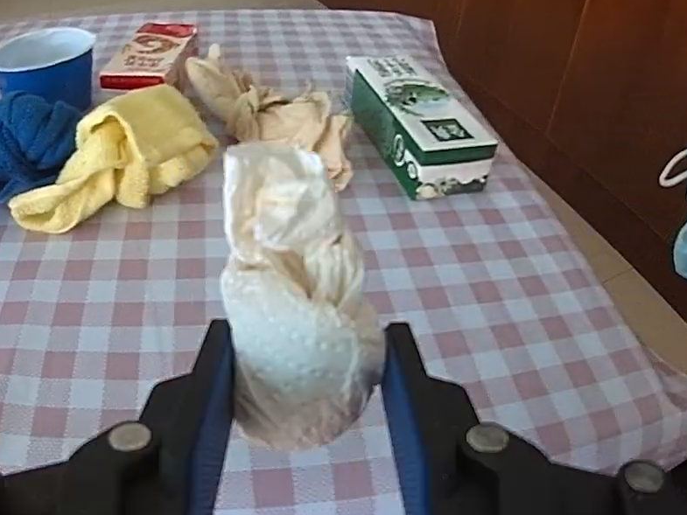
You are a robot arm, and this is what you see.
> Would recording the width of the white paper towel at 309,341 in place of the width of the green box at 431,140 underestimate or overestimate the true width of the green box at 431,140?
underestimate
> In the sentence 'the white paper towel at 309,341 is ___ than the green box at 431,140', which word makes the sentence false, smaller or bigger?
bigger
